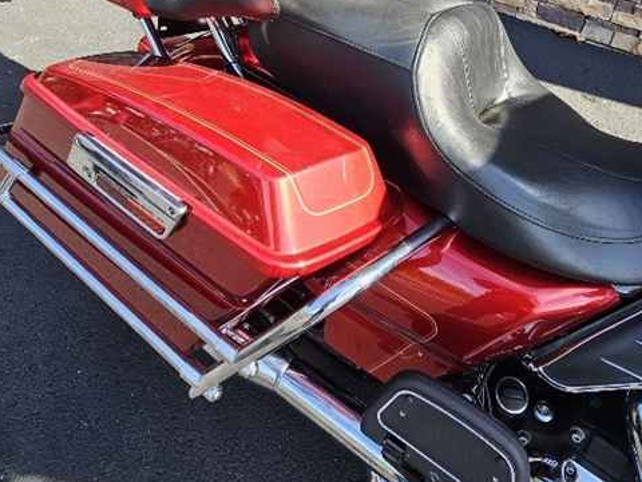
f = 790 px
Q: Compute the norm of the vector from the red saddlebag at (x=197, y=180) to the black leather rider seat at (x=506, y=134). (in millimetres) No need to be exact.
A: 417 mm
